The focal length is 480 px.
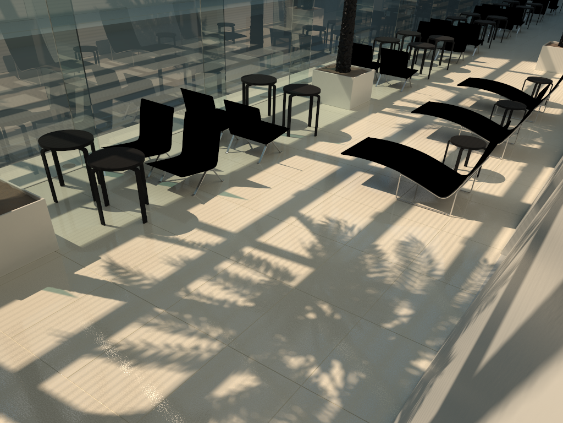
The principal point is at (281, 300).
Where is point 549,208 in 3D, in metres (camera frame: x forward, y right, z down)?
(2.71, 1.51, -0.52)

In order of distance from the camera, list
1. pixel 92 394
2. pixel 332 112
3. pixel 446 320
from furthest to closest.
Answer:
pixel 332 112
pixel 446 320
pixel 92 394

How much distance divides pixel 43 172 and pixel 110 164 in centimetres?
188

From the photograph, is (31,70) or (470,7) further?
(470,7)

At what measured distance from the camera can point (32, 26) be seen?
6.05 m

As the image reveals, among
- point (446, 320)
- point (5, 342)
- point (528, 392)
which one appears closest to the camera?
point (528, 392)

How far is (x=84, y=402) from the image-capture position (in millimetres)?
3877

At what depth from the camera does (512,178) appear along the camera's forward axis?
7.80 meters

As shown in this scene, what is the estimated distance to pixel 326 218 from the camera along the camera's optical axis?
6.48 m

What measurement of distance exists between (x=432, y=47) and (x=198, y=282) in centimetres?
1053

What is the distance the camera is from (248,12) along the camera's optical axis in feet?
29.8

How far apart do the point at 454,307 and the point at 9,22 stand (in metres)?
6.22

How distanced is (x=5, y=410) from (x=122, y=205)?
349 centimetres

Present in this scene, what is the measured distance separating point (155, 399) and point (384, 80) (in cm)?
1130

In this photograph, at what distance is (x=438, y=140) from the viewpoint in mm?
9052

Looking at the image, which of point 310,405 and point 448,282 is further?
point 448,282

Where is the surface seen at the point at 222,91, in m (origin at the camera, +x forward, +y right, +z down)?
(8.71, -1.07, -3.79)

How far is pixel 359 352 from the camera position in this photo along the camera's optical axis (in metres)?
4.47

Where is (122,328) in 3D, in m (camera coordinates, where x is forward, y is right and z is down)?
(4.59, -1.52, 0.26)

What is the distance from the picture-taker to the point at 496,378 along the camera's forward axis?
95 cm

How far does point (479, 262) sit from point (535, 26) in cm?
2080

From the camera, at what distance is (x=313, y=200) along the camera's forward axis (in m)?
6.89

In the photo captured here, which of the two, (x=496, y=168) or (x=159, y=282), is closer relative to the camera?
(x=159, y=282)
